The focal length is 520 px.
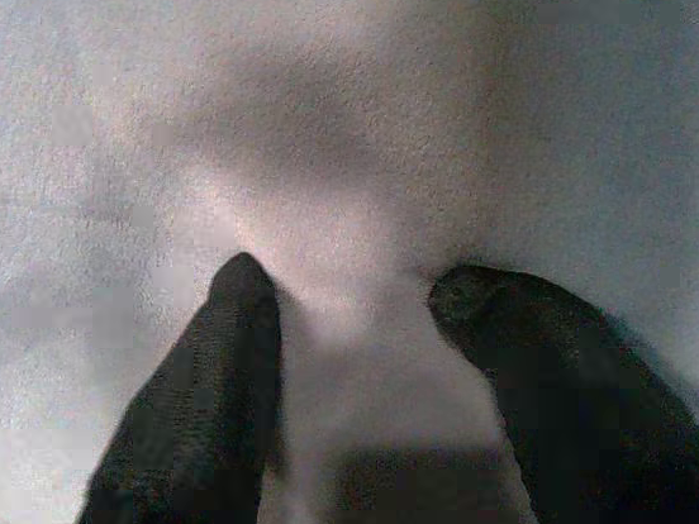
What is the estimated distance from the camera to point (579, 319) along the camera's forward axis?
7.7 cm

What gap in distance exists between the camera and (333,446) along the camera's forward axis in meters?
0.10

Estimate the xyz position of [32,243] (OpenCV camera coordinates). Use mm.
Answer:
(-66, -4, 106)

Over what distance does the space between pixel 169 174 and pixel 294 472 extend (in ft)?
0.20

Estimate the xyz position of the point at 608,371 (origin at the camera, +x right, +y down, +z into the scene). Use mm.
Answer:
(34, 14, 68)

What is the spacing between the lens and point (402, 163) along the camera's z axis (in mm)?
91

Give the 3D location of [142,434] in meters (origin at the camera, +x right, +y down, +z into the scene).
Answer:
(-0.025, 0.021, 0.061)

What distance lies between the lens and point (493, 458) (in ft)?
0.31

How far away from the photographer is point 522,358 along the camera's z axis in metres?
0.08

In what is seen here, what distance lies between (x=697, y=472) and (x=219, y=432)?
0.179ft

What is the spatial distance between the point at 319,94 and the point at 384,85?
1.1cm

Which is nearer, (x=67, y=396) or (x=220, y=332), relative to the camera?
(x=220, y=332)

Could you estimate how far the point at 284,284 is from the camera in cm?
9.9

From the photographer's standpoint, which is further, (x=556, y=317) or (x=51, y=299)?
(x=51, y=299)

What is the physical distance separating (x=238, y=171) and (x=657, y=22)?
7.2cm

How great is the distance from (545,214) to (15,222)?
0.10m

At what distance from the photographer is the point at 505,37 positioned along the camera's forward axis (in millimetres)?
79

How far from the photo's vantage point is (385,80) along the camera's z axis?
8.4 cm

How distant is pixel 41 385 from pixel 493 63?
0.365 ft

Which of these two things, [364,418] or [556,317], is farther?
[364,418]

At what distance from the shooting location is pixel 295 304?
0.10 m
